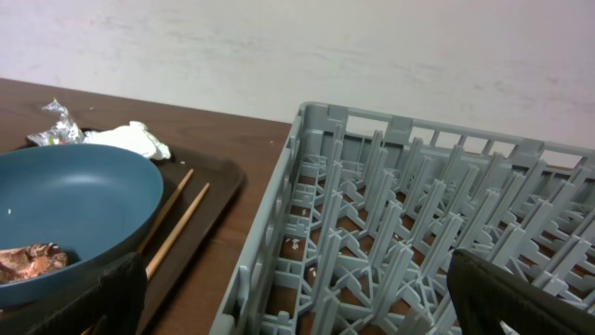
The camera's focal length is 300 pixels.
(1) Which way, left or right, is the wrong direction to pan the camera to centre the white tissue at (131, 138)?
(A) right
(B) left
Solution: (A)
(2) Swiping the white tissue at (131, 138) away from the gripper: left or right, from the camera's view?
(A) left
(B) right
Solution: (A)
